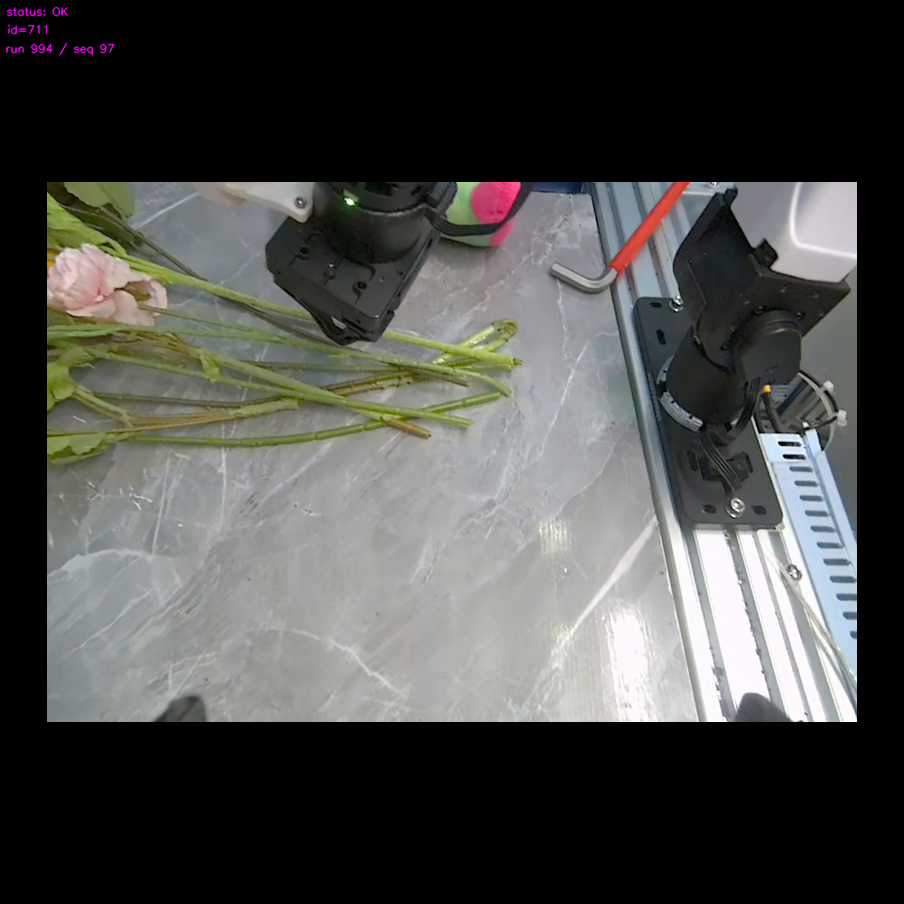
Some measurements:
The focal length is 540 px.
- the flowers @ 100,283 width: 47 millimetres
